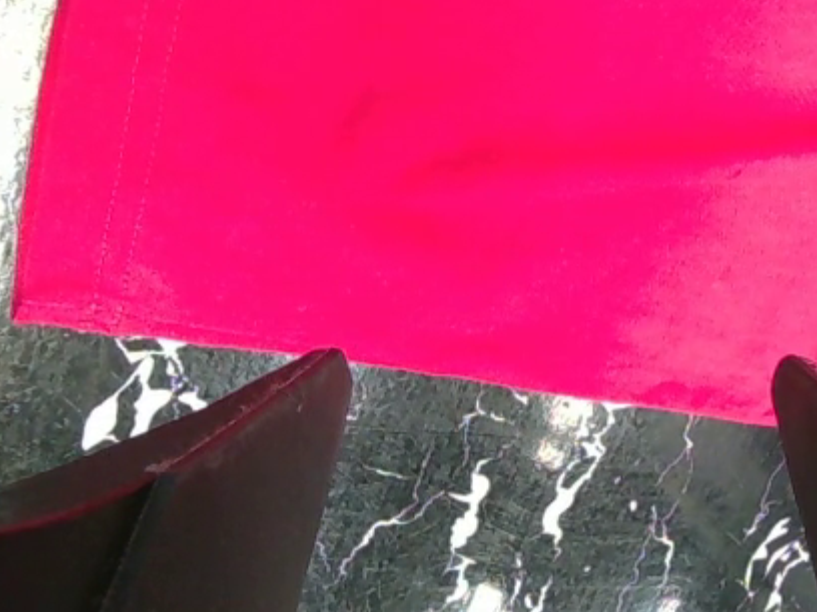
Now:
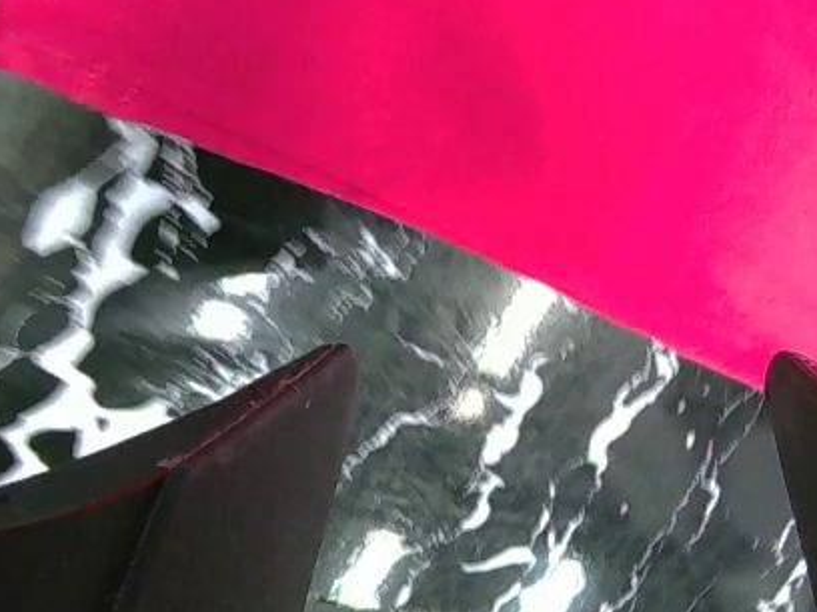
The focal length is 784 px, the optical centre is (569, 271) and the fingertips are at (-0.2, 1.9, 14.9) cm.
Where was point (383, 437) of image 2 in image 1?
[365, 539]
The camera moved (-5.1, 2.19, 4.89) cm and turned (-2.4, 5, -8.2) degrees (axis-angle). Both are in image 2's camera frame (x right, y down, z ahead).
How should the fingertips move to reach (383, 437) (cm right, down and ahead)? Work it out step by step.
In image 1: (365, 539)
Lens distortion: small
With the camera's turn undone = (365, 539) rotated by (2.4, -5, 8.2) degrees = (259, 473)
Disparity in x = 259 - 383 = -124 px
Pixels from centre = 259 - 569 = -310 px
Depth = (focal length * move right - pixels from centre * move ahead) / disparity = (784 * (-5.1) - (-310) * 4.89) / (-124) = (-3998.4 - (-1515.9)) / (-124) = -2482.5 / (-124) = 20.0 cm
Right of the camera = (x - centre x) * depth / focal length = (383 - 569) * 20.0 / 784 = -4.7 cm
Down from the camera = (y - centre y) * depth / focal length = (437 - 271) * 20.0 / 784 = 4.2 cm
From the fingertips = (right, down, depth) - fingertips = (-4.7, 4.2, 20.0) - (-0.2, 1.9, 14.9) = (-4.5, 2.3, 5.1) cm
Between the fingers? no
